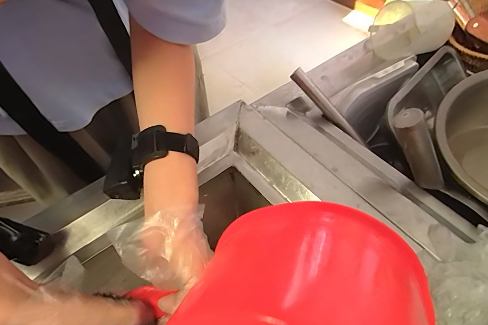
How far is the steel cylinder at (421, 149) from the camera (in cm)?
34.3
